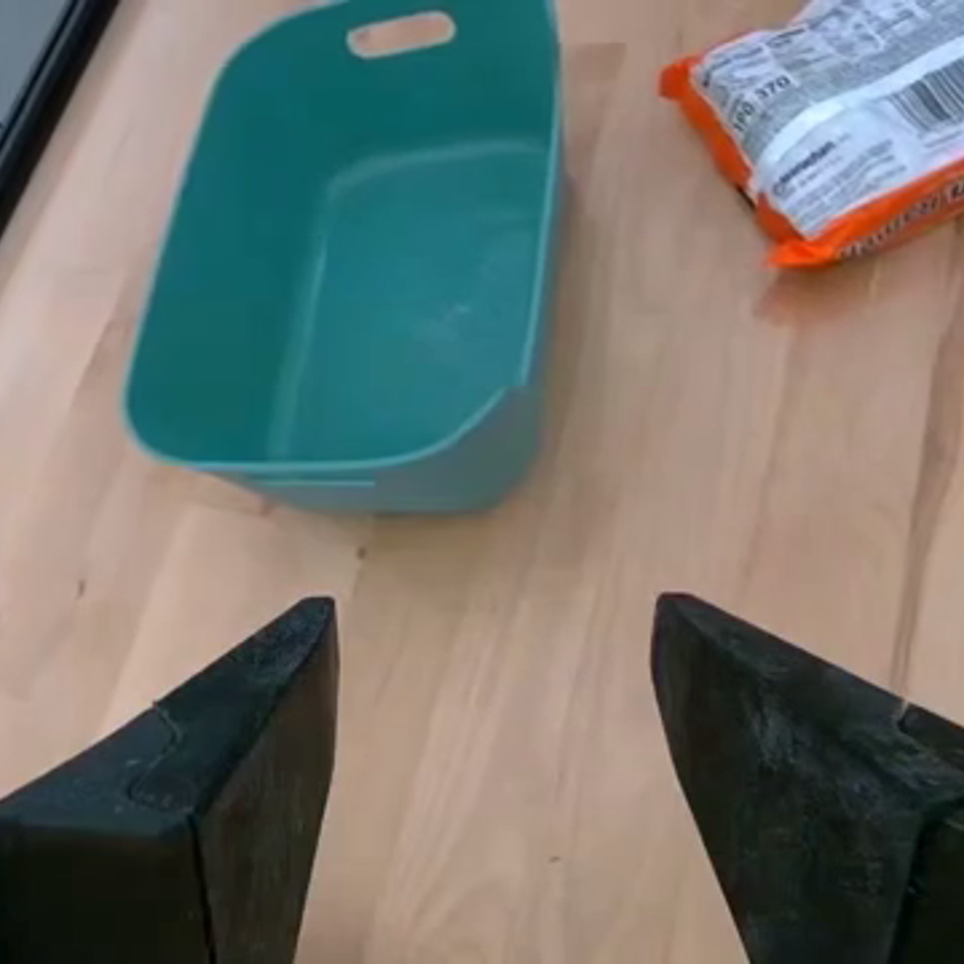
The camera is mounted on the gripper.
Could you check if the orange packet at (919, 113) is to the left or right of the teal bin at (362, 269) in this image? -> Right.
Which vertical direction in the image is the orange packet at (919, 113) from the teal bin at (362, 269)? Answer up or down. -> Up.
